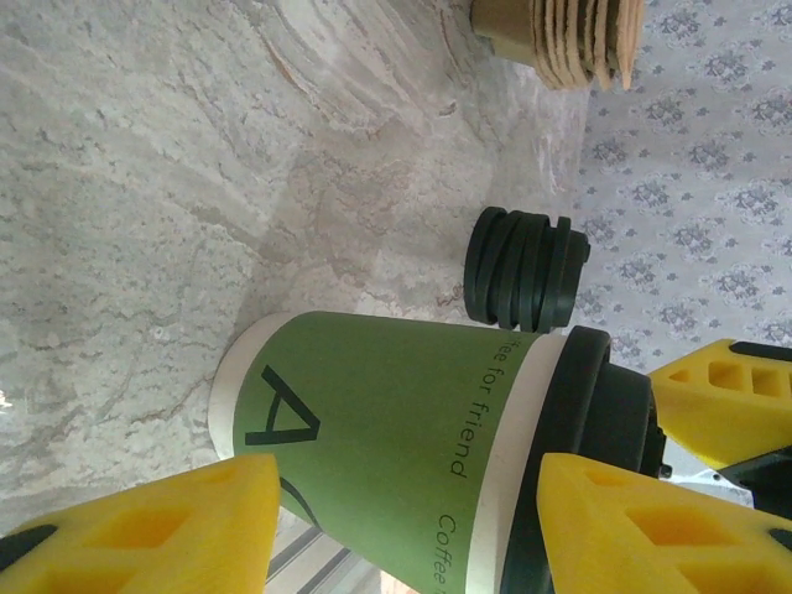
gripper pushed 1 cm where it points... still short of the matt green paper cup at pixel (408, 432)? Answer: Yes.
